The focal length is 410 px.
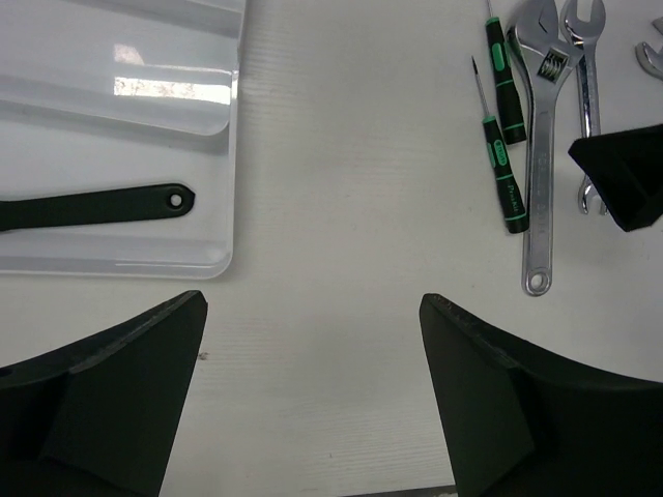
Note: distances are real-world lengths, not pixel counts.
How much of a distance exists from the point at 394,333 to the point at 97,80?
290mm

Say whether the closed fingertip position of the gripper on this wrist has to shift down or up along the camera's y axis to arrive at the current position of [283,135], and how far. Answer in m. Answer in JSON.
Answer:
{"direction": "up", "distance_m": 0.106}

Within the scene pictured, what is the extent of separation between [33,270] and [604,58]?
47.9 centimetres

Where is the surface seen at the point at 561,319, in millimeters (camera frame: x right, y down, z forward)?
(216, 60, 370)

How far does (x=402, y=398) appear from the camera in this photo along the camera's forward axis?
1.159 ft

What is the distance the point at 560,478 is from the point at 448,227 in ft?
0.929

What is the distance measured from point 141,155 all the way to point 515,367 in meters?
0.278

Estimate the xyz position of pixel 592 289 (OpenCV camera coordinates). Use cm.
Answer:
(24.5, 3.2, 37.1)

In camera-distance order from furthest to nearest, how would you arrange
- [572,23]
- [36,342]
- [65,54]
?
[572,23] > [36,342] > [65,54]

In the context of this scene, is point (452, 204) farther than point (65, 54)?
Yes

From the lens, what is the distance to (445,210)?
33.4 cm

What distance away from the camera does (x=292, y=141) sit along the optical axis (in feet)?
0.996

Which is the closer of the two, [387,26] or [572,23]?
[387,26]

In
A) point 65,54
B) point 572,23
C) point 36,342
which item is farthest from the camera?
point 572,23

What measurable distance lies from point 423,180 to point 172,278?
0.687 ft

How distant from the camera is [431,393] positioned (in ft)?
1.174

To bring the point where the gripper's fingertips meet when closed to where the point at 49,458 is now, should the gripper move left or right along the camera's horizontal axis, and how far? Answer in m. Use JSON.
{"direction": "left", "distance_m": 0.041}

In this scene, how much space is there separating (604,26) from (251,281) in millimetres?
356

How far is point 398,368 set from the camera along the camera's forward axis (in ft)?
1.142

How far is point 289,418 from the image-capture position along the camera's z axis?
1.107 feet

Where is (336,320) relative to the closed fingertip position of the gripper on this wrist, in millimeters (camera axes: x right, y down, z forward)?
(13, 37, 182)

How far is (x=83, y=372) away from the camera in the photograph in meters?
0.076

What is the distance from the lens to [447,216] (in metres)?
0.335

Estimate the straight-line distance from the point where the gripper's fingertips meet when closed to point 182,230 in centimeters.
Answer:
18.0

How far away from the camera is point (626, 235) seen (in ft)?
1.212

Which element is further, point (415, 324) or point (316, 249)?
point (415, 324)

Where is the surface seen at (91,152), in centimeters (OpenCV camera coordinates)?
(-16.2, -7.0, 27.6)
